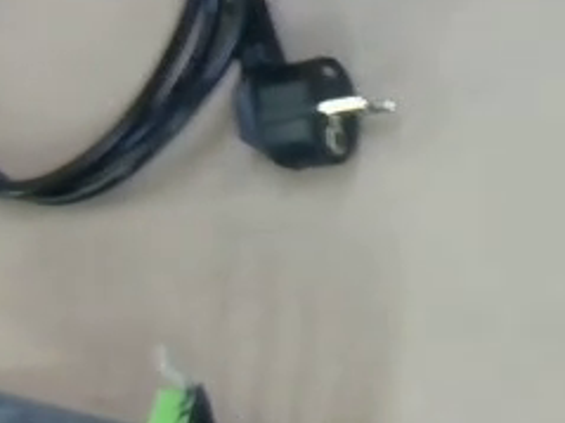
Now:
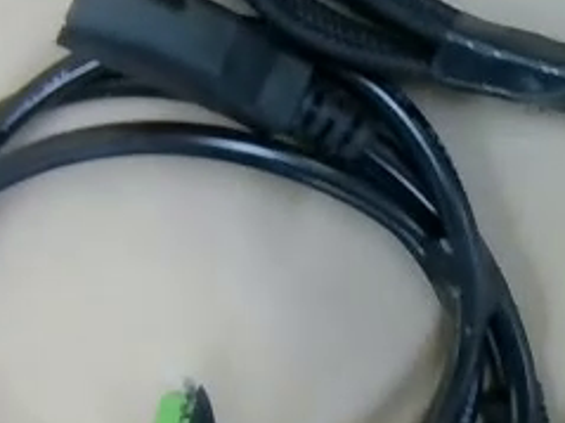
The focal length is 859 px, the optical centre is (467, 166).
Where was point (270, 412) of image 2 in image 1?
[118, 50]
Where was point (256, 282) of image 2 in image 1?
out of view
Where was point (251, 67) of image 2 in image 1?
out of view
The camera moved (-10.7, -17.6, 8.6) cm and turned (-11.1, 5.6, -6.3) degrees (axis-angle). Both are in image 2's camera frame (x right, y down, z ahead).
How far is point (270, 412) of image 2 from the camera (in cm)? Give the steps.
Same point in image 1: (118, 50)
Lens distortion: too large to triangulate
Estimated depth ≈ 19.4 cm
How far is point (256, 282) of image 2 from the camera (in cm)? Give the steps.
Same point in image 1: out of view, so can't triangulate
Estimated depth ≈ 18.4 cm
